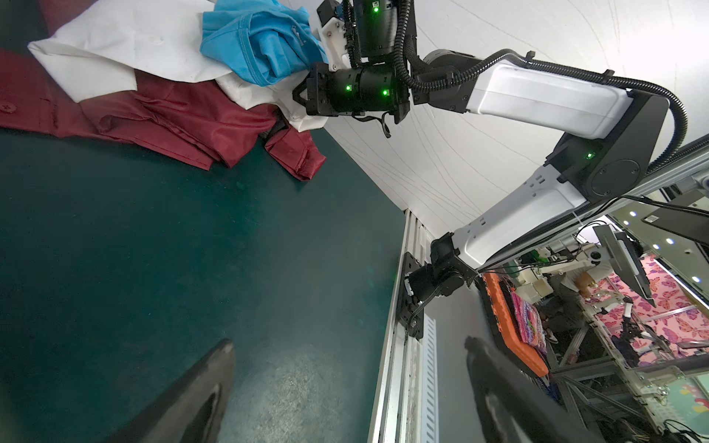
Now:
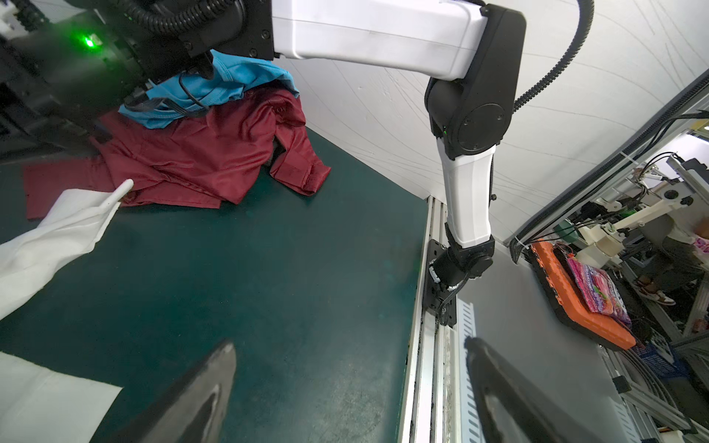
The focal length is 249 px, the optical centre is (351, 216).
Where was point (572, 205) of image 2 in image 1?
[526, 247]
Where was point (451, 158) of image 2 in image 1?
moved
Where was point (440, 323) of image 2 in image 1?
[409, 335]
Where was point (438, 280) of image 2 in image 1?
[411, 293]
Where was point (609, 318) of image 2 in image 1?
[533, 349]
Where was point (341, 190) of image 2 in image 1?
[333, 184]
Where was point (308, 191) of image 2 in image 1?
[302, 176]
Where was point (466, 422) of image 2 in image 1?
[425, 435]
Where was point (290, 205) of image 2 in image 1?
[282, 186]
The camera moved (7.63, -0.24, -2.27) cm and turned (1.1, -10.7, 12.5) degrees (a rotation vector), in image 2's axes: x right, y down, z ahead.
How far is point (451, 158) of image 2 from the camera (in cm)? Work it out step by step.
Match in image 1: it moved, so can't triangulate
Depth ≈ 30.3 cm
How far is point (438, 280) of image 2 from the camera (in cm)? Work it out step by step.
Match in image 1: (411, 293)
Lens distortion: small
Without the rotation = (411, 293) rotated by (-1.1, 10.7, -12.5) degrees = (481, 283)
Parallax in x = 481 - 438 = 43 px
Pixels from centre = 481 - 351 = 130 px
Depth = (focal length * move right - pixels from centre * move ahead) / parallax = (249 * 7.63 - 130 * (-2.27)) / 43 = (1899.87 - (-295.1)) / 43 = 2194.97 / 43 = 51.0 cm
